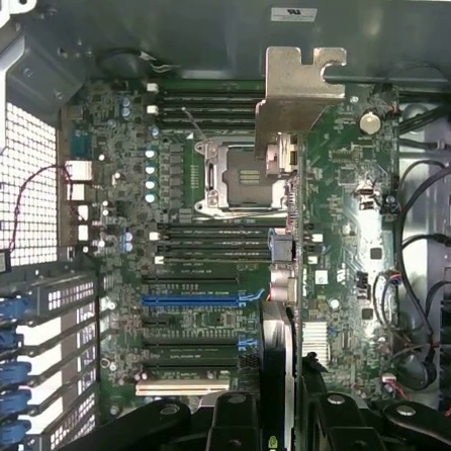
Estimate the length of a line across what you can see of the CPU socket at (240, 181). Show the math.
Actual size ≈ 7.5 cm
Opposite edges: (240, 137), (240, 216)
Size in the image = 216 - 137 = 79 px
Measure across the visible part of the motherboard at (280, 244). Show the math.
Actual size ≈ 28.6 cm
Opposite edges: (87, 250), (391, 241)
Size in the image = √((391 - 87)² + (250 - 241)²) = 304 px
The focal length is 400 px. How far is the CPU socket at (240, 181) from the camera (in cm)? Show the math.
Distance = focal length × actual size / size in the image = 400 × 7.5 / 79 = 38.0 cm
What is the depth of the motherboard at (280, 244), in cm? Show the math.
Distance = focal length × actual size / size in the image = 400 × 28.6 / 304 = 37.6 cm
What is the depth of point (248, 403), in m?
0.103
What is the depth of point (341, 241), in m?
0.379
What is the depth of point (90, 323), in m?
0.356
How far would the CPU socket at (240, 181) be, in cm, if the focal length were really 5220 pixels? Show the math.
Distance = focal length × actual size / size in the image = 5220 × 7.5 / 79 = 495.6 cm
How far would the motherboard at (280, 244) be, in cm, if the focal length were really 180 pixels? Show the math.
Distance = focal length × actual size / size in the image = 180 × 28.6 / 304 = 16.9 cm
